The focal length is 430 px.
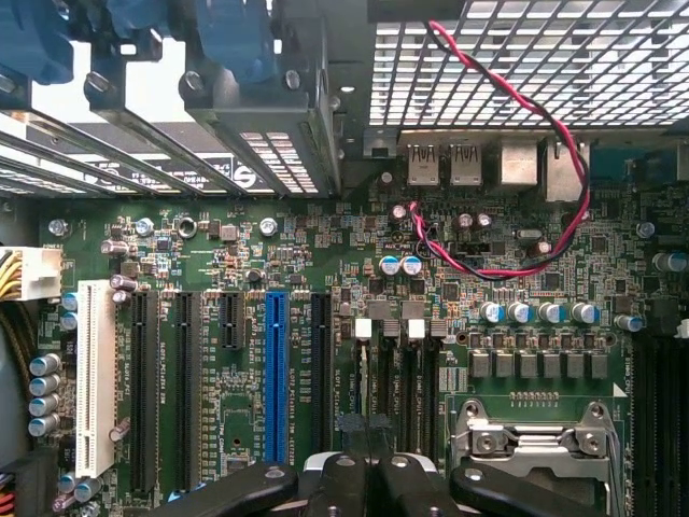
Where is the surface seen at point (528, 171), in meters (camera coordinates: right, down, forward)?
(0.072, -0.036, 0.164)

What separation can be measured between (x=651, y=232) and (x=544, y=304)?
0.06 m

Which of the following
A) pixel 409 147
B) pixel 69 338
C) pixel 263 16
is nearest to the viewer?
pixel 263 16

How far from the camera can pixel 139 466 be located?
18.8 centimetres

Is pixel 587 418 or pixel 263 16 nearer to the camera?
pixel 263 16

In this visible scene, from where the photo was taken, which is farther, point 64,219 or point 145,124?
point 64,219

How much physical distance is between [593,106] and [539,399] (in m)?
0.12

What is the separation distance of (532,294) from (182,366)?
0.529 ft

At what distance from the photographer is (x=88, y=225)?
0.652ft

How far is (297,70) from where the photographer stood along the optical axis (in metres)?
0.09

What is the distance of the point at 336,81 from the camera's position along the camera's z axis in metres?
0.12

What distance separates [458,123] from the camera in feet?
0.51

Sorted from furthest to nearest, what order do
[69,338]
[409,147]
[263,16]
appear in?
[69,338] → [409,147] → [263,16]

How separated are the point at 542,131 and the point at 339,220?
9.0cm

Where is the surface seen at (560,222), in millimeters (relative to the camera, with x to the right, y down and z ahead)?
(99, -19, 192)

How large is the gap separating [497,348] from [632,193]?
0.09 m

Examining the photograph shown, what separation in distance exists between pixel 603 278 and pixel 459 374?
79mm

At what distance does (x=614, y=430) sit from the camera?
0.19 metres

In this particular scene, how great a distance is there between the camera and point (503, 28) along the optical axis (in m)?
0.09

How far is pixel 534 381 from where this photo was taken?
0.19m

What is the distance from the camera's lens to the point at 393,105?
0.449 feet

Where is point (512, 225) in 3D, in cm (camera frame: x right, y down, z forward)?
(7.7, -1.7, 19.3)

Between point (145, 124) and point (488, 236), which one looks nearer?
point (145, 124)
